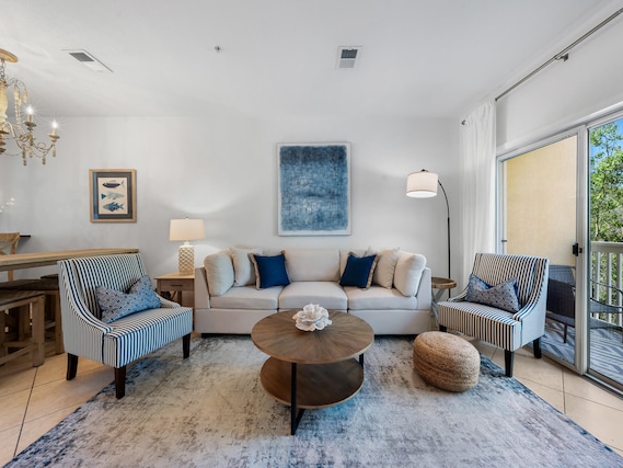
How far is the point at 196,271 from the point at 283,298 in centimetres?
94

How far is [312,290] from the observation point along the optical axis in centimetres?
262

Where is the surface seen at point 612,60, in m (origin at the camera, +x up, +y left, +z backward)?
(1.18, -2.06, -1.66)

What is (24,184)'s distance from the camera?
10.8ft

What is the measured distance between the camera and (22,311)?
2.18m

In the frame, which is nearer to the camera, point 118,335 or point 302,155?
point 118,335

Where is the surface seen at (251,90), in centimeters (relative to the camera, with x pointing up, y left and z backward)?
(156, 66, -266)

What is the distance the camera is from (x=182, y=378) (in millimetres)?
1873

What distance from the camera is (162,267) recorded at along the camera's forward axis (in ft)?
11.1

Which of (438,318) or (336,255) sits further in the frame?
(336,255)

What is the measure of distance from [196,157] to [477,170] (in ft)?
11.7

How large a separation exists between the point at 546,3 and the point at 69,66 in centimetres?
384

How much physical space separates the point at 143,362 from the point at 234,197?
6.77ft

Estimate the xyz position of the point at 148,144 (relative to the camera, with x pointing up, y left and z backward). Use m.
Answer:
(1.22, 2.22, -3.33)

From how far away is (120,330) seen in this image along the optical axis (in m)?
1.67

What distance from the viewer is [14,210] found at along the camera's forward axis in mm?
3277

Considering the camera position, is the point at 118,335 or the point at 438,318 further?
the point at 438,318

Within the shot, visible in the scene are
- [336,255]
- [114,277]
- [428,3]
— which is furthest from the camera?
[336,255]

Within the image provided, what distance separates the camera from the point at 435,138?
10.8 ft

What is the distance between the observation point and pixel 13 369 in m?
2.00

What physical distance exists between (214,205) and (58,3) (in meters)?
2.10

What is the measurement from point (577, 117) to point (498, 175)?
941 millimetres

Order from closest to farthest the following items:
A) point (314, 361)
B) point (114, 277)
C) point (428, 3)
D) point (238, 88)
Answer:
1. point (314, 361)
2. point (428, 3)
3. point (114, 277)
4. point (238, 88)
